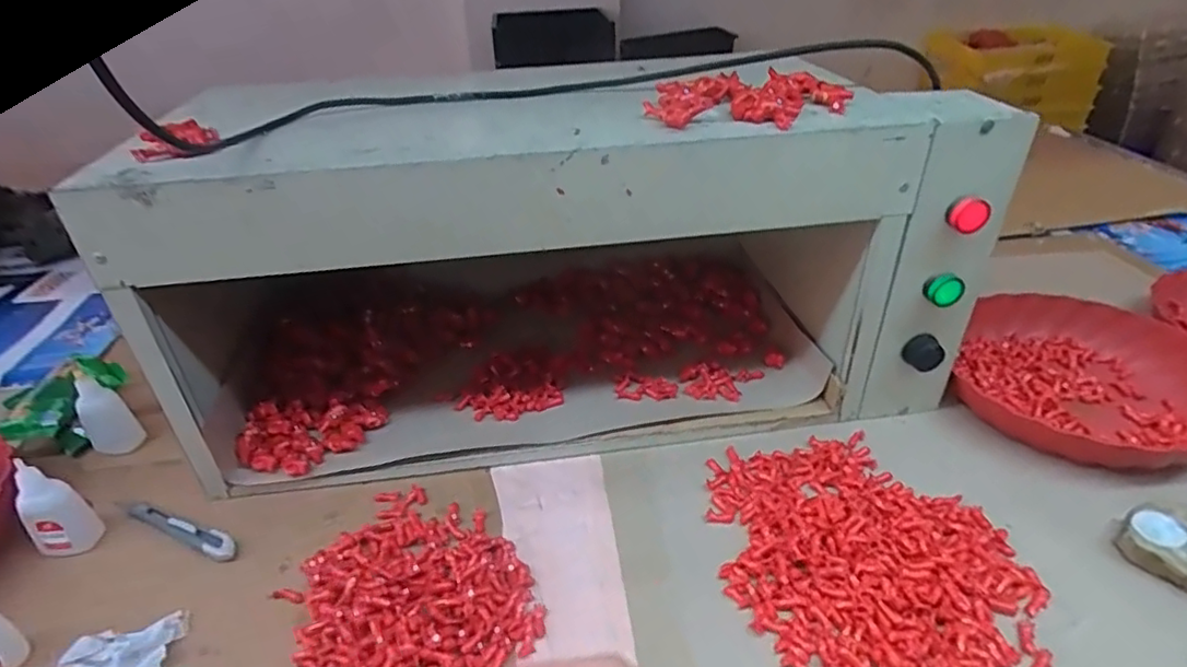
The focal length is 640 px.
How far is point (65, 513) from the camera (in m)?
0.493
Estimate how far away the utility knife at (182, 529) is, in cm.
52.1
